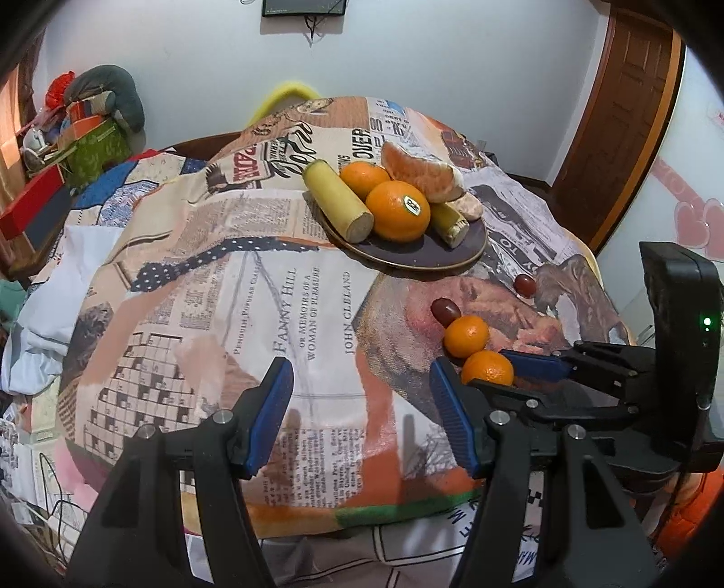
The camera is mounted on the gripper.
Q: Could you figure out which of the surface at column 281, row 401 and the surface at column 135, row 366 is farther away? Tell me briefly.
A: The surface at column 135, row 366, by depth.
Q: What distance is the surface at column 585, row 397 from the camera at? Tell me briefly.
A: I'd say 17.2 cm.
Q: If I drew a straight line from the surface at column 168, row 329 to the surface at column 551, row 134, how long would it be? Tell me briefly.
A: 253.4 cm
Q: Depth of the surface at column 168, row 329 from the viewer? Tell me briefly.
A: The camera is 17.6 cm from the surface at column 168, row 329.
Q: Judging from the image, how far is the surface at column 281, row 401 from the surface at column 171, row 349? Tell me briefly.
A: It comes to 13.0 cm.
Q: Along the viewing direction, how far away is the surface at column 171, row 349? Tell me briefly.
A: I'd say 16.8 cm.
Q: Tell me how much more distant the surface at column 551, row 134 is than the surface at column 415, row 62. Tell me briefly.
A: Estimated 44.8 cm.
